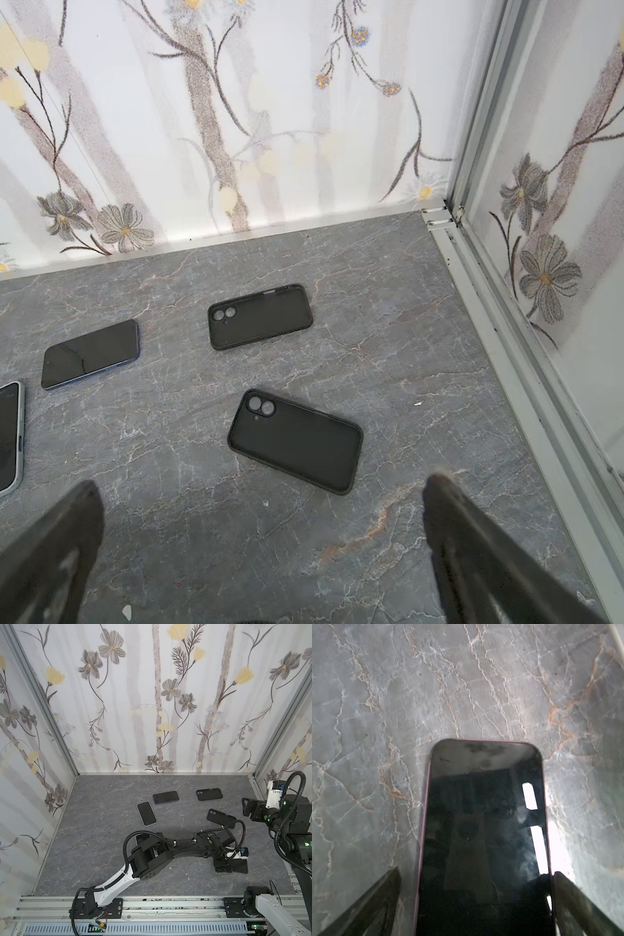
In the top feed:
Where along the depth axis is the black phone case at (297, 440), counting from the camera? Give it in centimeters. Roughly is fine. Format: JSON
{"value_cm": 41}
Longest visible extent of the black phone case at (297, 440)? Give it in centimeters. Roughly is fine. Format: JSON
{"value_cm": 15}
